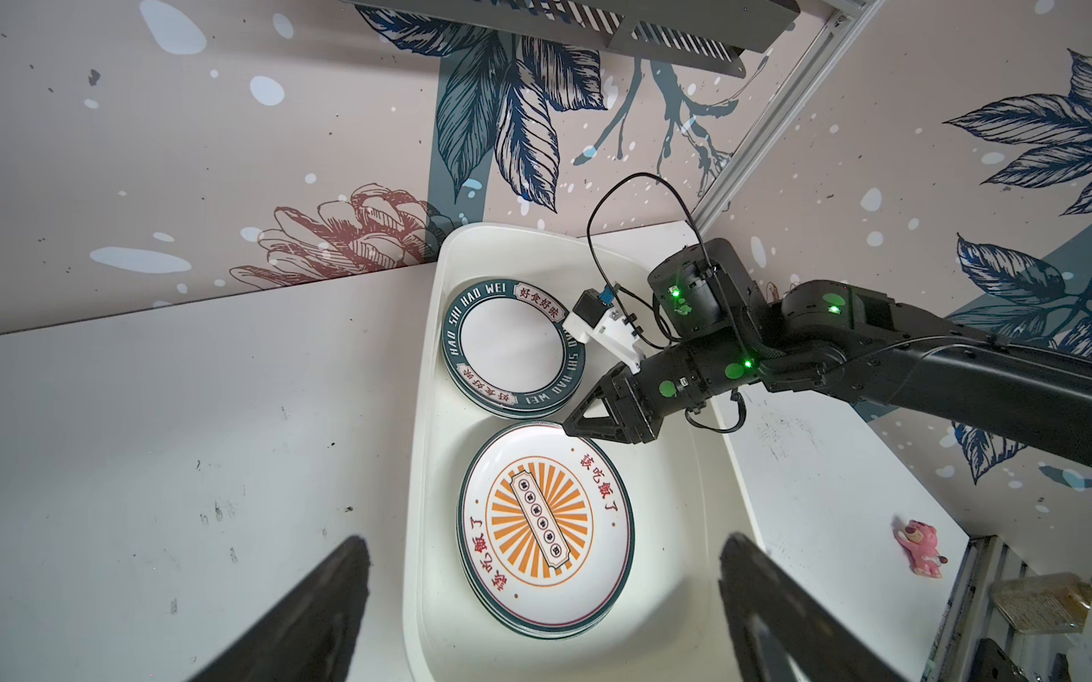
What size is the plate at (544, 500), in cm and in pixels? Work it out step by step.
Actual size ~ 18.1 cm
Edge pixels: (458, 530), (633, 530)
Size in pixels = 633 - 458 = 175 px
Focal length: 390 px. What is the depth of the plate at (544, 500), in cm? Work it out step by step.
Depth = focal length * actual size / size in pixels = 390 * 18.1 / 175 = 40.3 cm
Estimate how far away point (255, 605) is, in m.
0.290
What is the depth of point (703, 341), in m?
0.341
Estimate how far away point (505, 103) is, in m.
0.455
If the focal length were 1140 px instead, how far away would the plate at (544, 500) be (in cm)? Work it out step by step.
Depth = focal length * actual size / size in pixels = 1140 * 18.1 / 175 = 117.9 cm
